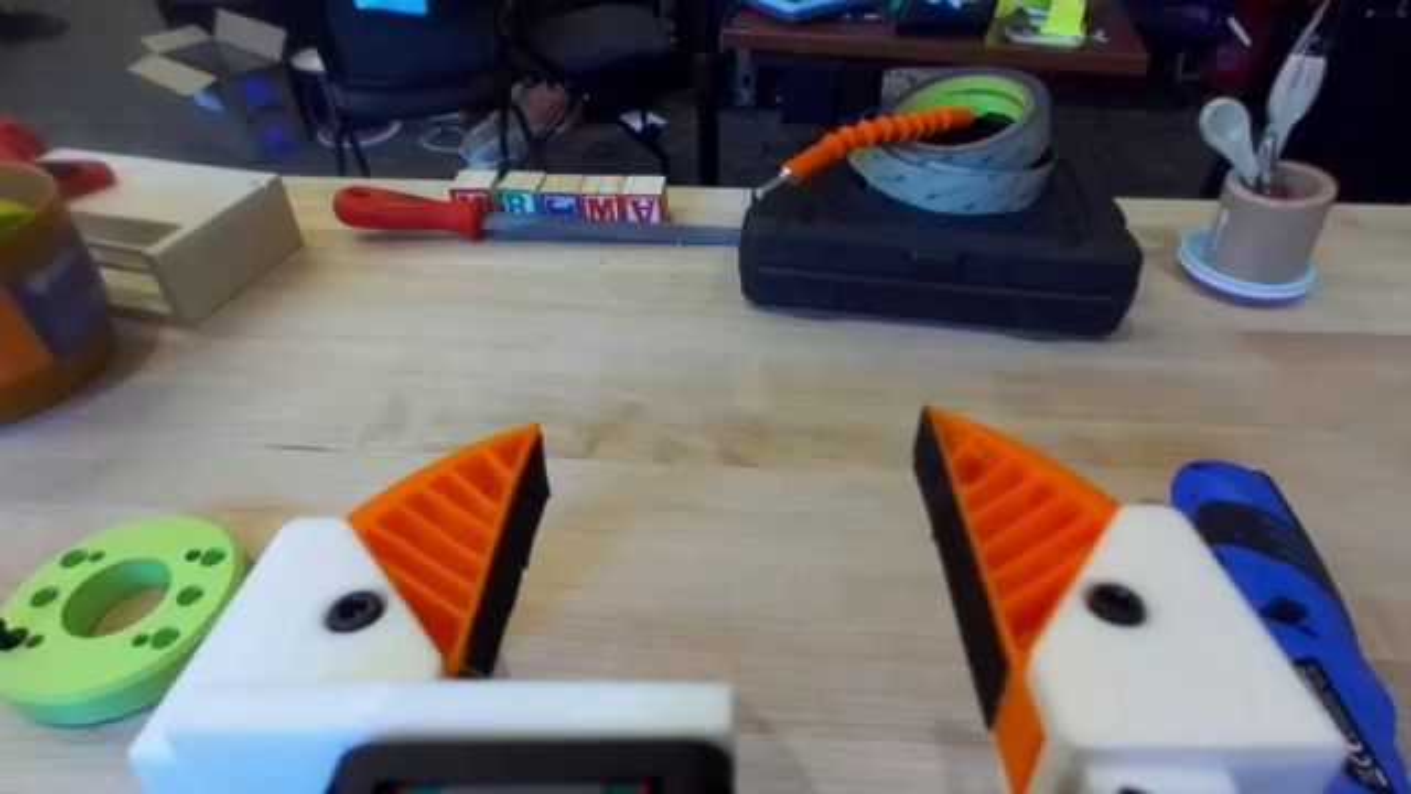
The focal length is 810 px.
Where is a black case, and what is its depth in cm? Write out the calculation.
Position in the image: (849, 252)
Endpoints: (746, 218), (1141, 253)
Span in pixels = √((1141 - 746)² + (253 - 218)²) = 397 px
Actual span ≈ 22.5 cm
Depth = focal length × actual span / span in pixels = 810 × 22.5 / 397 = 45.9 cm
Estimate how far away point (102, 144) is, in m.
3.16
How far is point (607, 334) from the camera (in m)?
0.49
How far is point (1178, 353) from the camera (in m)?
0.48
